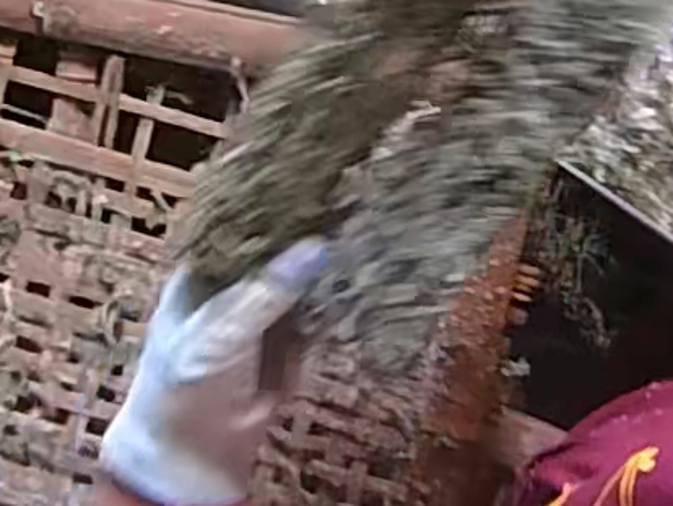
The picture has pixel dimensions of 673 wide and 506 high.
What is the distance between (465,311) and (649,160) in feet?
0.446

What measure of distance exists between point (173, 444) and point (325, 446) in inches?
5.07

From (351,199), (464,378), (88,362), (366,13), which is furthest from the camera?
(88,362)

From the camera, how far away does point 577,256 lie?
1.333 meters

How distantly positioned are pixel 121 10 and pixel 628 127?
0.288 meters

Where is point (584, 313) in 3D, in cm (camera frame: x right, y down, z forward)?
(36.7, 9.0, 134.9)

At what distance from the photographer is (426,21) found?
1.278 feet

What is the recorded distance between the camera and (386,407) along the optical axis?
0.518 metres

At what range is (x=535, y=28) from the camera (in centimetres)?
37.6

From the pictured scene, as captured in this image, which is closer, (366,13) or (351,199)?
(366,13)

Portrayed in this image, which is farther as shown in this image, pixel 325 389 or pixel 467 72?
pixel 325 389

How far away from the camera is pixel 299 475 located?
533mm

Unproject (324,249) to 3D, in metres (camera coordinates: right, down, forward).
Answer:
(-0.004, -0.002, 0.411)

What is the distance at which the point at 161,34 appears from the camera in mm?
527

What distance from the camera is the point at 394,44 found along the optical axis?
0.391 m

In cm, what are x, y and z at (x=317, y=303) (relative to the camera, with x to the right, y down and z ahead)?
(-0.7, 2.2, 41.3)

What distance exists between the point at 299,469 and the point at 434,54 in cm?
25.2

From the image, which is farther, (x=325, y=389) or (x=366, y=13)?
(x=325, y=389)

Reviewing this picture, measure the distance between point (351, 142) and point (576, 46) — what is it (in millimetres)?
105

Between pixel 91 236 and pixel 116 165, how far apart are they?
42mm

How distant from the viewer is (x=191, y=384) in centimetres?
41.7

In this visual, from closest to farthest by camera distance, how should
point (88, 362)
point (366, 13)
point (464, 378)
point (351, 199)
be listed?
point (366, 13), point (351, 199), point (464, 378), point (88, 362)

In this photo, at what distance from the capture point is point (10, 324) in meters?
0.563
